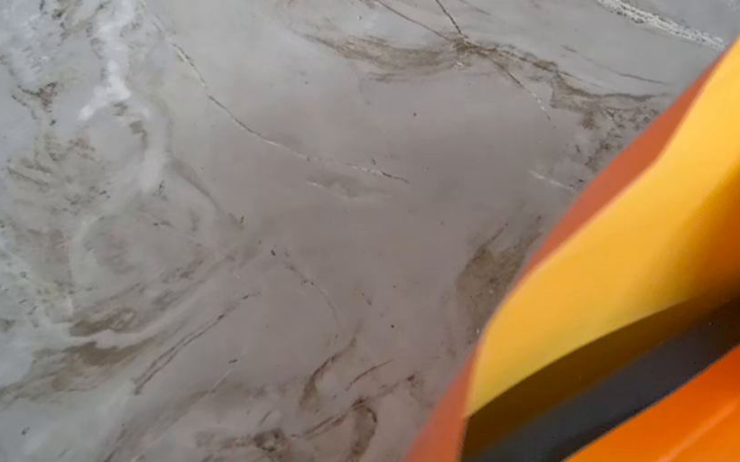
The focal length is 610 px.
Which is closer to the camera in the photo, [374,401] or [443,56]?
[374,401]

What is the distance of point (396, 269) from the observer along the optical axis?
10.21 inches

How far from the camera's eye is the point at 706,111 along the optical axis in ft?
0.344

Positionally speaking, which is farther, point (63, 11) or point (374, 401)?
point (63, 11)

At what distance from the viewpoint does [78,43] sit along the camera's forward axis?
0.939ft

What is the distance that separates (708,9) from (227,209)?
312 mm

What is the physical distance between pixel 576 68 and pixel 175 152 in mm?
214

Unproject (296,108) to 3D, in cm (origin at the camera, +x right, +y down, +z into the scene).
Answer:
(-3.5, -5.5, 28.9)

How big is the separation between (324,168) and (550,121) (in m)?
0.121

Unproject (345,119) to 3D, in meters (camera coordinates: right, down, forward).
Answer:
(-0.012, -0.050, 0.291)

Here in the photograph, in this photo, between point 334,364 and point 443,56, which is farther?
point 443,56

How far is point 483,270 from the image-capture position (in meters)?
0.266

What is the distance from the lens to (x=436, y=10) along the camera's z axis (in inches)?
13.08

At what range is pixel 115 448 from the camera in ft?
0.700

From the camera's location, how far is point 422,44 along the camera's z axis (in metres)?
0.320

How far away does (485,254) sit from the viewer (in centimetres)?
26.9

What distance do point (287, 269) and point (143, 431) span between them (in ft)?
0.254
